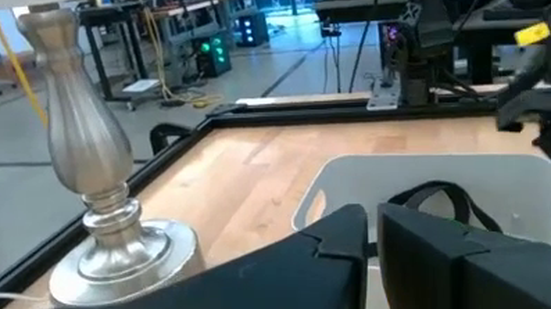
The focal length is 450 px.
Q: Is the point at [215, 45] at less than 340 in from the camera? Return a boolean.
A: True
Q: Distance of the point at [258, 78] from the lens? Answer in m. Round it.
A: Its depth is about 3.94 m.
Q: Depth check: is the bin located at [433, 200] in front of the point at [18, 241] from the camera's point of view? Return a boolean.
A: True
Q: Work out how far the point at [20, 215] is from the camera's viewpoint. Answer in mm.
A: I'd say 2629 mm.
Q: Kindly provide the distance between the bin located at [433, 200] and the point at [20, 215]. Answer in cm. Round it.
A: Around 273 cm.
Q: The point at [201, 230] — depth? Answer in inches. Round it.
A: Roughly 20 in from the viewpoint.
